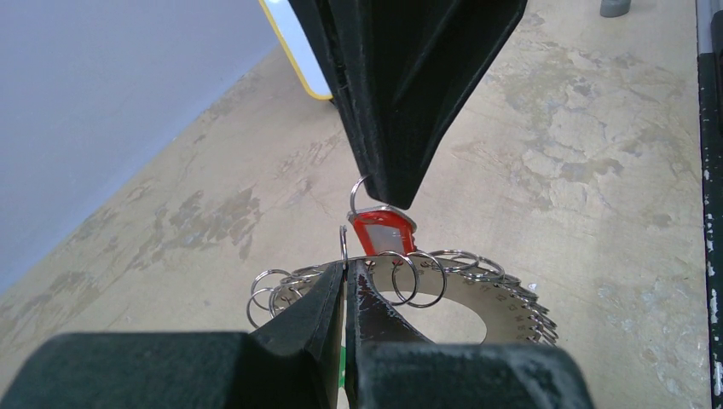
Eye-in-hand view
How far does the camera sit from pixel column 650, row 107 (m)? about 0.343m
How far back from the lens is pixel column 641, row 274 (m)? about 0.246m
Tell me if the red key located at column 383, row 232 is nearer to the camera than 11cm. no
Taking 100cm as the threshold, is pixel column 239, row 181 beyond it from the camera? no
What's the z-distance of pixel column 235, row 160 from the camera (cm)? about 51.6cm
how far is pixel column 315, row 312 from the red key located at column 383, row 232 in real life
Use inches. about 2.1in
